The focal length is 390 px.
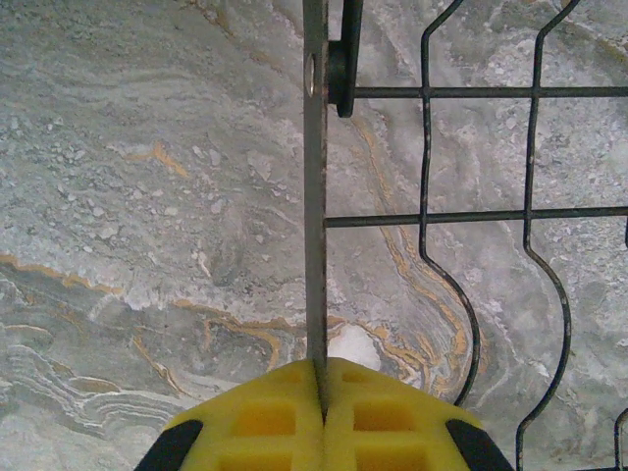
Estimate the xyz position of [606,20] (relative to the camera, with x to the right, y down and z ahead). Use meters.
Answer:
(0.105, -0.079, 0.140)

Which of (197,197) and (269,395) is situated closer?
(269,395)

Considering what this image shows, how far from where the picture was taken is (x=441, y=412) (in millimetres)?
65

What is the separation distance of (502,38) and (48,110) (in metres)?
0.16

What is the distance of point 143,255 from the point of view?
0.439ft

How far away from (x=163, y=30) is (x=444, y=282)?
13.2 centimetres

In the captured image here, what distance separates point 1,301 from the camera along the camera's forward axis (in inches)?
5.16

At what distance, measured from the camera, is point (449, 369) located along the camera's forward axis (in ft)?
0.49

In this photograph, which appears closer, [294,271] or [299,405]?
[299,405]

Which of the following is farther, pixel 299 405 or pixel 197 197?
pixel 197 197

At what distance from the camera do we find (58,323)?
0.438 ft

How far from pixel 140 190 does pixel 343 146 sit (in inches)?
2.83

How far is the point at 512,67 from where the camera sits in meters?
0.14

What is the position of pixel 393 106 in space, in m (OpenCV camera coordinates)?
(0.027, -0.046, 0.136)

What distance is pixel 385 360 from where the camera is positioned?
14.6 cm

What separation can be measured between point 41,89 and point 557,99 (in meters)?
0.18

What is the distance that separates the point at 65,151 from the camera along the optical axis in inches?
5.03
